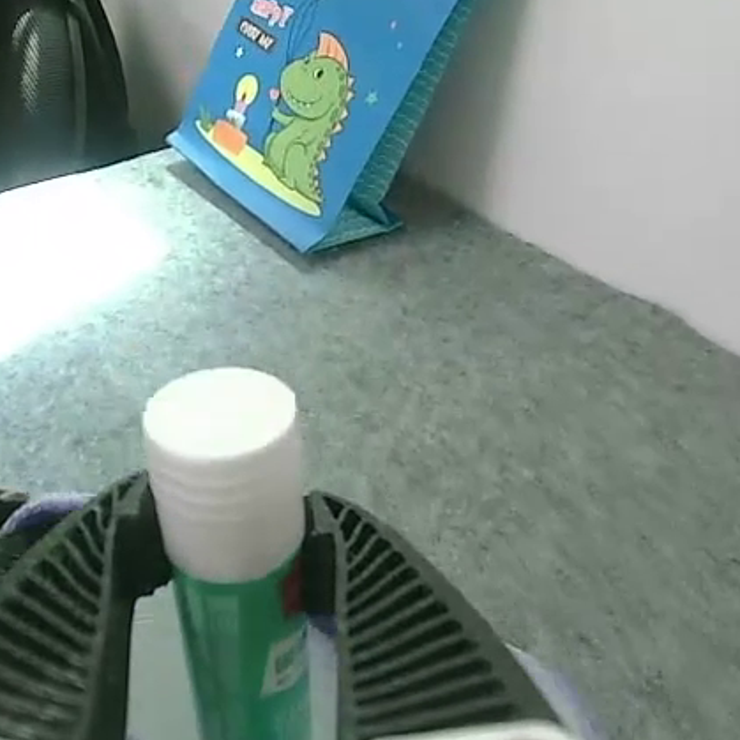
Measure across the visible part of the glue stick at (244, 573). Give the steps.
Real span ≈ 1.9 cm
Opposite edges: (173, 580), (298, 568)
Span in pixels = √((298 - 173)² + (580 - 568)²) = 126 px
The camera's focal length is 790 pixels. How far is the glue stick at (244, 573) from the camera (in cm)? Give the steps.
Depth = focal length · real span / span in pixels = 790 · 1.9 / 126 = 11.9 cm
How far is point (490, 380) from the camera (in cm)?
43.6
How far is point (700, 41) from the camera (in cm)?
41.3
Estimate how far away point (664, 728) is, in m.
0.290
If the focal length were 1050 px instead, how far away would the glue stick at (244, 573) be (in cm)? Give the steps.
Depth = focal length · real span / span in pixels = 1050 · 1.9 / 126 = 15.8 cm
